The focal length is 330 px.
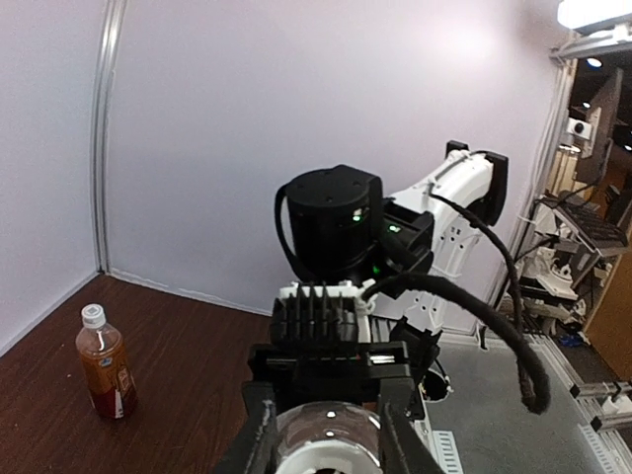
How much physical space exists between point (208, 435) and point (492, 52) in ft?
2.850

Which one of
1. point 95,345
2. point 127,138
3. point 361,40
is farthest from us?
point 127,138

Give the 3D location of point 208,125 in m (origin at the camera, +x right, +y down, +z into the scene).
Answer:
(-0.246, -0.257, 0.644)

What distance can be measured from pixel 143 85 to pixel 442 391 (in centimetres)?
91.2

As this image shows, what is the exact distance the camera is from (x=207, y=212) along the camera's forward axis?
0.712 metres

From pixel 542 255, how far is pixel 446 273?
942mm

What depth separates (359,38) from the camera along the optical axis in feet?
1.853

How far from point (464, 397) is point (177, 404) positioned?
1.743 ft

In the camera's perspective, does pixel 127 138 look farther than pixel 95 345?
Yes

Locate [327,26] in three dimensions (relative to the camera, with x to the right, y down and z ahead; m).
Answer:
(0.005, -0.438, 0.559)

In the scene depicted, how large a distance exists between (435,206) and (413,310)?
0.806ft

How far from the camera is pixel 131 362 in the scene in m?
0.504

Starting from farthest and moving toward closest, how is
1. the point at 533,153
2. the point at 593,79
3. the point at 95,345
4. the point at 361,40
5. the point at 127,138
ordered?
the point at 593,79 → the point at 127,138 → the point at 533,153 → the point at 361,40 → the point at 95,345

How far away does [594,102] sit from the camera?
52.7 centimetres

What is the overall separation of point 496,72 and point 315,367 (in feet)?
2.239

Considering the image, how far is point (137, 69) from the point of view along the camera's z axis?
0.599 meters

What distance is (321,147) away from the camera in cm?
65.0

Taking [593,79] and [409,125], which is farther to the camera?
[593,79]

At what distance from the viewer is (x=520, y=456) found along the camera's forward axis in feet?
1.432

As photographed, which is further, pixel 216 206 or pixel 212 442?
pixel 216 206

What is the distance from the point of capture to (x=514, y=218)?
2.214ft

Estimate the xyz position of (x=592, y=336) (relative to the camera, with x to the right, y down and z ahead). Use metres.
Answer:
(2.320, 0.768, 2.159)

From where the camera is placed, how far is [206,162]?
672 millimetres
